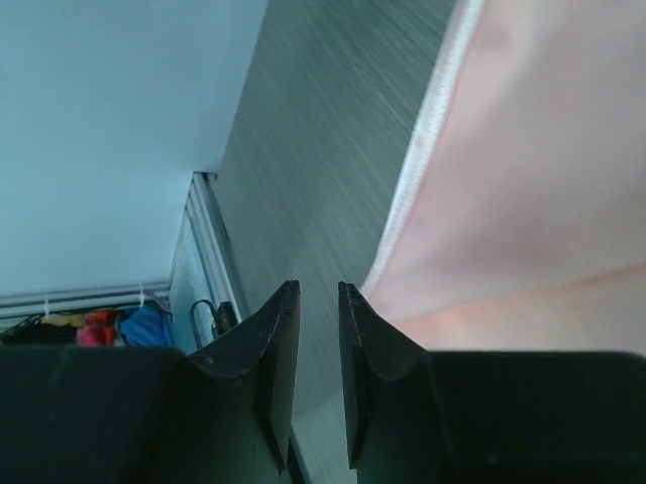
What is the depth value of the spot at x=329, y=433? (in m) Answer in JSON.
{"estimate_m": 0.304}
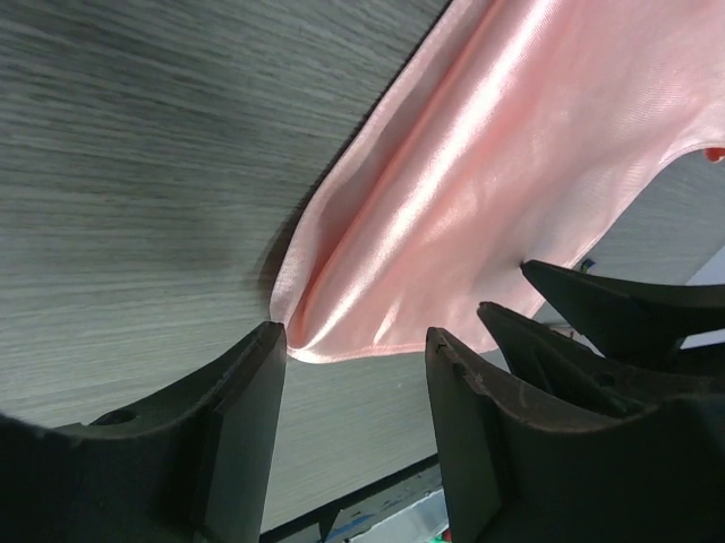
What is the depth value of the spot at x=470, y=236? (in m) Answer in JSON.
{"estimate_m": 0.228}
